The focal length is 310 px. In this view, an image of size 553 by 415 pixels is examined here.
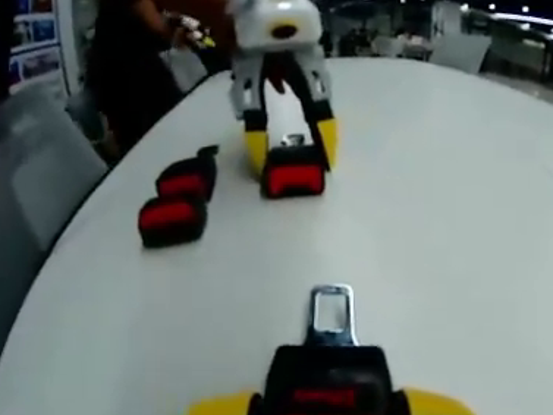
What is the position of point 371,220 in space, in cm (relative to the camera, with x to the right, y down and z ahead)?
(7.2, 0.9, 22.6)

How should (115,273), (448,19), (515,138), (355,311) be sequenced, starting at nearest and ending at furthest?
(355,311), (115,273), (515,138), (448,19)

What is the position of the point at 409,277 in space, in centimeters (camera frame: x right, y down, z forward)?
(8.1, 4.1, 17.2)

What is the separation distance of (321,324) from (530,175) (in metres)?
0.325

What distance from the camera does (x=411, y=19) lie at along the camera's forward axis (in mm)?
4834

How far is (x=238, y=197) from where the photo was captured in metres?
0.282

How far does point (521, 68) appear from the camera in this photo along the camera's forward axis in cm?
379.4

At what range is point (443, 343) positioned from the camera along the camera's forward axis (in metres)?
0.129

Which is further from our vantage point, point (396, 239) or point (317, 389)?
point (396, 239)

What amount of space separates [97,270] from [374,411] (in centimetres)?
22.9

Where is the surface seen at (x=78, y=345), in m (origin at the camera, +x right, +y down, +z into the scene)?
(-0.134, 0.082, 0.158)

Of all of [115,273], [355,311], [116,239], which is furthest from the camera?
[116,239]

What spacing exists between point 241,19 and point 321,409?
271 mm

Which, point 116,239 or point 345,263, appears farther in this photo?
point 116,239

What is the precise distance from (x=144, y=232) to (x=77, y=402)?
0.428ft

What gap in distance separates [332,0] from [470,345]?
695.0 centimetres

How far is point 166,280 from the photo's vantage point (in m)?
0.199

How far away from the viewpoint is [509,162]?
304 millimetres

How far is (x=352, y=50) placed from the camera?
535.1 cm

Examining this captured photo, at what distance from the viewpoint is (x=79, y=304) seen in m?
0.191

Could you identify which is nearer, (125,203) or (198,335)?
(198,335)

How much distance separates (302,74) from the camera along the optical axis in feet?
0.931

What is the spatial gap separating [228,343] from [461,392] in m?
0.120
